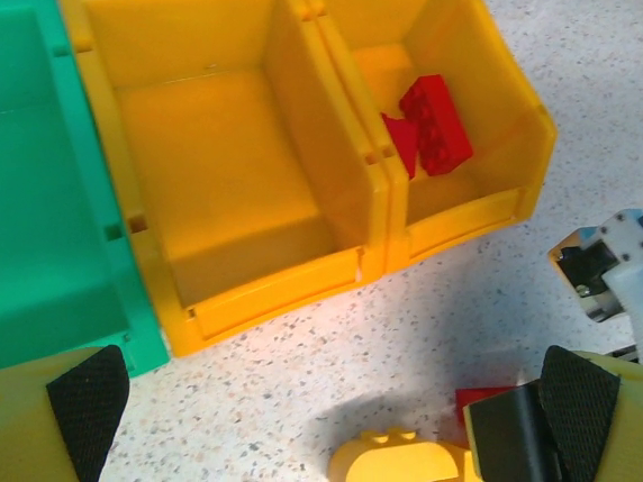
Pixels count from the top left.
### Distance the end effector must still advance to come level with the yellow lego near 401,462, in centimetres? Return JSON.
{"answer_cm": 7.4}

### Estimate the left/right move needed to align the gripper with the yellow lego near 401,462. In centimetres, please. Return JSON. Count right as positive.
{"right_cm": 3.5}

### Compute the lateral displacement of the green bin near 25,224 from the center of the fingertips. In centimetres, please. Return JSON. Count right as positive.
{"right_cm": -16.9}

### Along the approach direction, how far is the green bin near 25,224 past the fingertips, in centimetres? Return JSON.
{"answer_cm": 13.7}

### In the wrist image, what vertical offset does the yellow lego near 401,462 have from the end effector's pointing axis, in centimetres? Return JSON. Use signs: + is up.
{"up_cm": -14.4}

